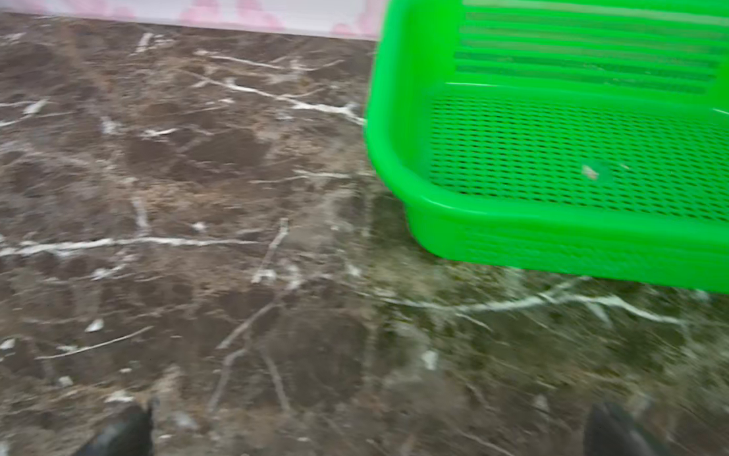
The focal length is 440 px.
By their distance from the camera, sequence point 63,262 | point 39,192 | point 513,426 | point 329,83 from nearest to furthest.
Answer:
point 513,426
point 63,262
point 39,192
point 329,83

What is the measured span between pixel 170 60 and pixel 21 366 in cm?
30.8

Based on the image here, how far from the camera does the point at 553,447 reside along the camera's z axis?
0.857ft

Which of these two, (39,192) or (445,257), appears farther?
(39,192)

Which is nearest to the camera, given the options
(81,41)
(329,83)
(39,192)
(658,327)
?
(658,327)

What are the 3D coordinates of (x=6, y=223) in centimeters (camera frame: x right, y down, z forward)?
(-27.5, -0.5, 34.4)

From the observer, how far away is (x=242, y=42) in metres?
0.49

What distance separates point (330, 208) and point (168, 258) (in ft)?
0.40

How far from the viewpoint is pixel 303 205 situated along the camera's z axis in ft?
1.16

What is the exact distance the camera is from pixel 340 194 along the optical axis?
361 mm

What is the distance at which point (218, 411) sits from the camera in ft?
0.89

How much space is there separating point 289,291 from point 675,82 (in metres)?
0.39

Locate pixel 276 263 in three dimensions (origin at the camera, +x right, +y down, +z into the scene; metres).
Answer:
(-0.063, 0.022, 0.326)

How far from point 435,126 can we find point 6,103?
415mm

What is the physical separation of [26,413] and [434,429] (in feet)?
0.77

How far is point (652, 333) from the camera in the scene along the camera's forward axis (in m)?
0.30

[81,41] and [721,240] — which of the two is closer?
[721,240]

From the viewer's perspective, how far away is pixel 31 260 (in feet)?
1.07

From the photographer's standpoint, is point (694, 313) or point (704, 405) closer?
point (704, 405)

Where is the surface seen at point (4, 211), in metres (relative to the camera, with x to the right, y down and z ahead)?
(-0.282, -0.013, 0.349)

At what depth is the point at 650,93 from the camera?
0.41 meters

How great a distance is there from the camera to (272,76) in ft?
1.48

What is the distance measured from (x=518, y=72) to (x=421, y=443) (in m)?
0.32
